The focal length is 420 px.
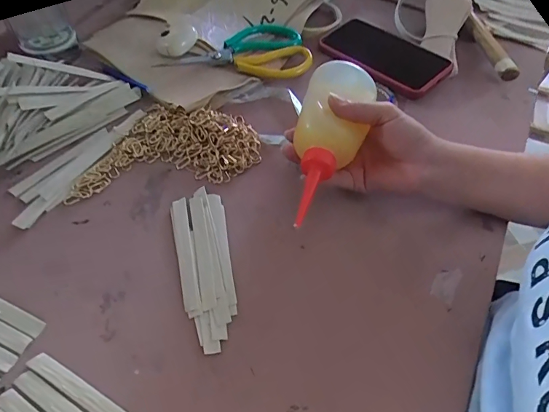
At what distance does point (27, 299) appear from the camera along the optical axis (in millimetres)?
342

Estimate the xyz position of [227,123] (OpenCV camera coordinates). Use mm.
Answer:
(-50, -89, 449)

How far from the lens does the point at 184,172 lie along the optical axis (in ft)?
1.43

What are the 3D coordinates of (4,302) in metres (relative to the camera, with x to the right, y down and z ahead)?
(-0.220, 0.079, 0.342)

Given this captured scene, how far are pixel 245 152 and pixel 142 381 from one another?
23.7cm

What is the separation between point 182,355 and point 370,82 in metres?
0.30

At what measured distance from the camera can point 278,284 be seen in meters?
0.36

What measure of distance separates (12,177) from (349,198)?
336 millimetres

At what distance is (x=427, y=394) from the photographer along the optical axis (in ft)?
1.03

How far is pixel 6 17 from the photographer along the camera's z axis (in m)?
0.49

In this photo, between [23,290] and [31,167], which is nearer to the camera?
[23,290]

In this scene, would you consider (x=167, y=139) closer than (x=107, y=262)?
No

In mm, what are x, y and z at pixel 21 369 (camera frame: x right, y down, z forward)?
(-189, 122, 313)

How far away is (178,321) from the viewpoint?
1.127ft

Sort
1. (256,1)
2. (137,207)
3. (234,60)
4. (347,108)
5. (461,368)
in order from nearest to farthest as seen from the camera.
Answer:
(461,368) → (347,108) → (137,207) → (234,60) → (256,1)

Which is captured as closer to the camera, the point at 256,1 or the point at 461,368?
the point at 461,368

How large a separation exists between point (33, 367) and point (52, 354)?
0.047 feet

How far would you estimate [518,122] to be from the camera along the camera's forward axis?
48.7cm

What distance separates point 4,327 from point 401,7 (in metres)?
0.58

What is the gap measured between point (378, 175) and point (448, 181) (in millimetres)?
64

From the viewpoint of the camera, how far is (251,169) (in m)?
0.44

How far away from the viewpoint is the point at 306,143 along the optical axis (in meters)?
0.38

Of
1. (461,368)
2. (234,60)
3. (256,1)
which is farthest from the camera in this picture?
(256,1)
